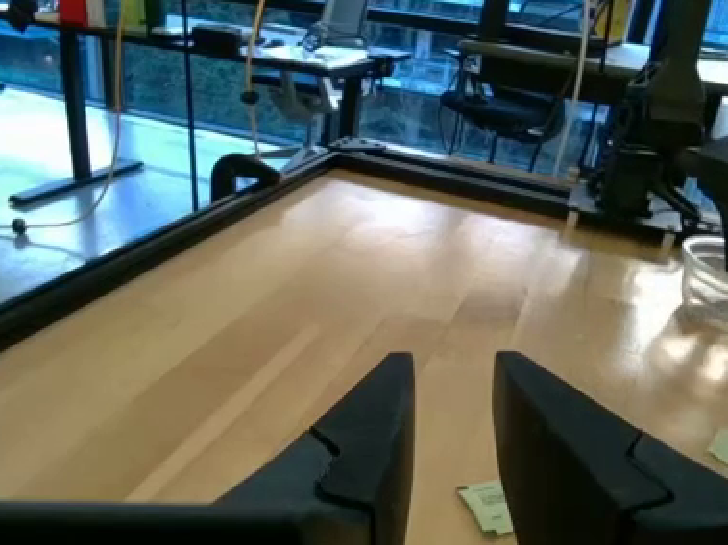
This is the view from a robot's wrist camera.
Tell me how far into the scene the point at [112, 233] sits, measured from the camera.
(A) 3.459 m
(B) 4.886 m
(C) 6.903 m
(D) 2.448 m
D
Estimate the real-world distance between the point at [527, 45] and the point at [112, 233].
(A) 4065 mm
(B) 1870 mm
B
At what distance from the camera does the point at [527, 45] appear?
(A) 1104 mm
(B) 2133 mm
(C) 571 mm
A
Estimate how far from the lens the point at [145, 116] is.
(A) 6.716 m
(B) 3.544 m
B
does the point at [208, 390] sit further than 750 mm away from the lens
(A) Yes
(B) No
B
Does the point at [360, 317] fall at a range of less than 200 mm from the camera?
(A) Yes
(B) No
B
